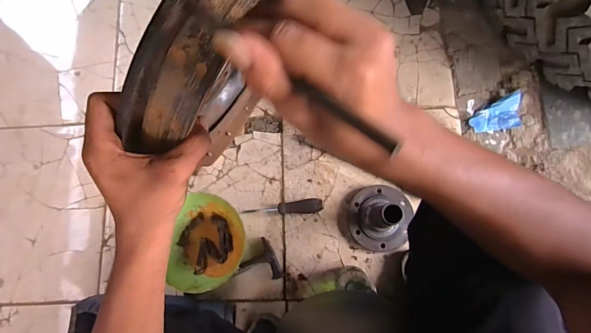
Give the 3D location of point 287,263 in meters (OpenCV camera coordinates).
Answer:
(-0.017, 0.202, 0.729)

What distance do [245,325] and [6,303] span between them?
498 mm

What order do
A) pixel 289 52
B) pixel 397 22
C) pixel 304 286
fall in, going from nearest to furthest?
pixel 289 52 < pixel 304 286 < pixel 397 22

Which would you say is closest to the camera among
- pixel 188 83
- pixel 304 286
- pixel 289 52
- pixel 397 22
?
pixel 289 52

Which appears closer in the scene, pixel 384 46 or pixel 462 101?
pixel 384 46

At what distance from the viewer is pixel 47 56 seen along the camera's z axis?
32.48 inches

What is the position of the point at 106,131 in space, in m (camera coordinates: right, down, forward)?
(-0.144, -0.027, 0.267)

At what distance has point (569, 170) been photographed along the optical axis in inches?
28.83

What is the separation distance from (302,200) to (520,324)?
0.45 meters

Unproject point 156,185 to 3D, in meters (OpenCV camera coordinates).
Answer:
(-0.107, 0.015, 0.269)

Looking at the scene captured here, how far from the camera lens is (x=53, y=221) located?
76.3cm

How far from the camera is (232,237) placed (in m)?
0.74

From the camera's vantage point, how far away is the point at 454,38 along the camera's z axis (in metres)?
0.82

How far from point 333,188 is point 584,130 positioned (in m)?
0.55

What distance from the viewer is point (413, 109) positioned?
239 millimetres

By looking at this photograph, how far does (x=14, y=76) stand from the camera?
83.3 cm

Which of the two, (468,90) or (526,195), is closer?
(526,195)

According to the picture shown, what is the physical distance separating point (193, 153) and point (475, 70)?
73.4cm

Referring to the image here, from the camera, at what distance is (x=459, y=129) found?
2.504ft

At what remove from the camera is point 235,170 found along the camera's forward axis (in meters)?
0.78

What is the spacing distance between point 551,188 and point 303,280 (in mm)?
526

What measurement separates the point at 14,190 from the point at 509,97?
109.9cm
